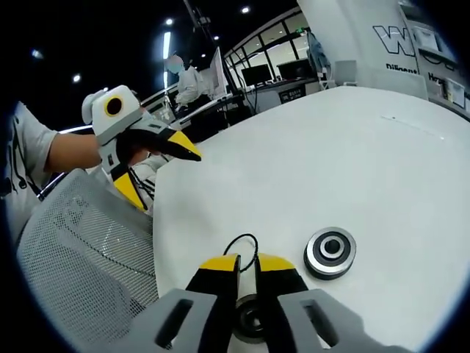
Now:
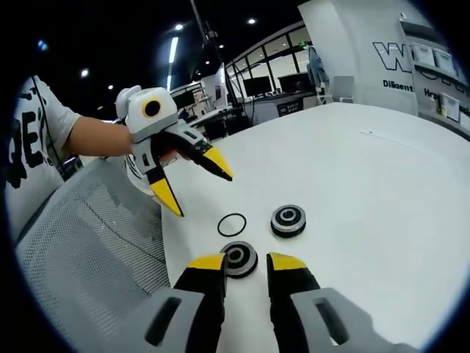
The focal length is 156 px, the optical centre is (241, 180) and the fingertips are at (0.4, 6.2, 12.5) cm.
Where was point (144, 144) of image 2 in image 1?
[110, 145]
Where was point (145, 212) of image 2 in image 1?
[132, 226]
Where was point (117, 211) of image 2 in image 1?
[100, 228]
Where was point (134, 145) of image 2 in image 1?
[101, 147]
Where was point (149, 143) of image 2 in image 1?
[115, 142]
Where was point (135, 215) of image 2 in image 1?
[120, 230]
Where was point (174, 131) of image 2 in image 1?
[139, 126]
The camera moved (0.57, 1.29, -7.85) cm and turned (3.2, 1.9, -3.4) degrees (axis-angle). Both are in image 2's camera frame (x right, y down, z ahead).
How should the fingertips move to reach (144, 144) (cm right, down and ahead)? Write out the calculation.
Match in image 1: (110, 145)
Lens distortion: too large to triangulate
Depth by eye ≈ 18.4 cm
Right of the camera ≈ -13.6 cm
Down from the camera ≈ -5.1 cm
From the fingertips = (right, down, depth) - fingertips = (-13.6, -5.1, 18.4) - (0.4, 6.2, 12.5) = (-14.0, -11.3, 5.9) cm
Would the fingertips close on that exact spot? no
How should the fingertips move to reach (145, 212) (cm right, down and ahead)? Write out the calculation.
Match in image 1: (132, 226)
Lens distortion: too large to triangulate
Depth by eye ≈ 27.7 cm
Right of the camera ≈ -20.2 cm
Down from the camera ≈ 6.6 cm
From the fingertips = (right, down, depth) - fingertips = (-20.2, 6.6, 27.7) - (0.4, 6.2, 12.5) = (-20.6, 0.4, 15.2) cm
Would the fingertips close on that exact spot? no
